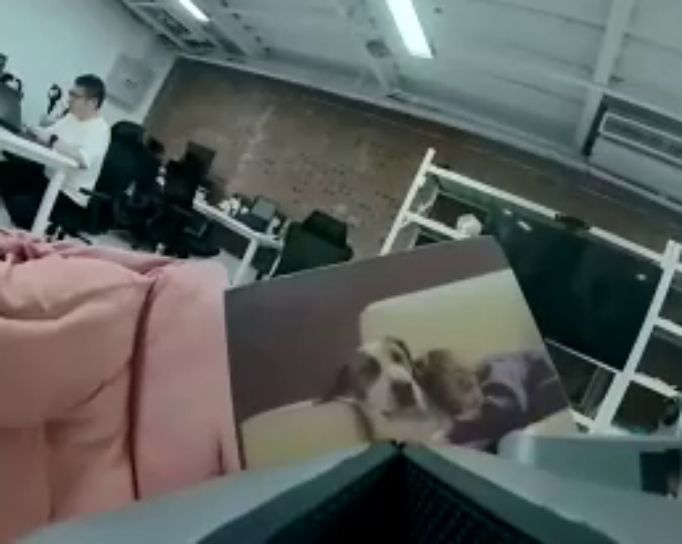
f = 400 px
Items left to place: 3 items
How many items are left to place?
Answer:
There are 3 items left to place.
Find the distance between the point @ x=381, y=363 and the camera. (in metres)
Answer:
0.19 m.
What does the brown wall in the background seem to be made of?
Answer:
Brick
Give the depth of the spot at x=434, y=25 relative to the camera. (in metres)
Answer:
2.88 m.
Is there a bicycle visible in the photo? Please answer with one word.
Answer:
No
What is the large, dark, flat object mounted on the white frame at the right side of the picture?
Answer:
It appears to be a large display screen.
